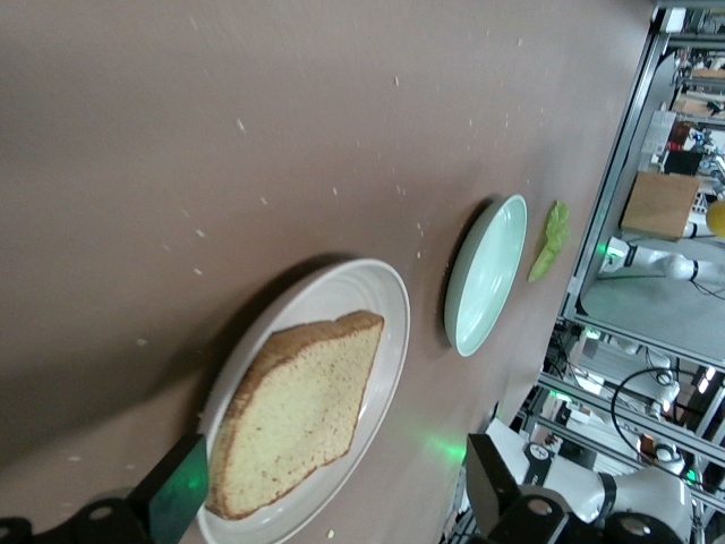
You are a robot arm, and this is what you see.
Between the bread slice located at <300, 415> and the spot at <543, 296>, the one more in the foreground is the bread slice located at <300, 415>.
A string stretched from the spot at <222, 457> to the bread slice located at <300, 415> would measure 67 millimetres.
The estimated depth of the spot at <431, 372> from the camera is 530 millimetres.
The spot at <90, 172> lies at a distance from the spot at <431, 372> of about 444 millimetres.
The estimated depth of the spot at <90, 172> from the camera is 149 millimetres.
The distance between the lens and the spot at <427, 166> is 349 millimetres.
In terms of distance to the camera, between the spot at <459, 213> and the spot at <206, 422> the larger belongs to the spot at <459, 213>.
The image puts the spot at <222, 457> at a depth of 216 millimetres.
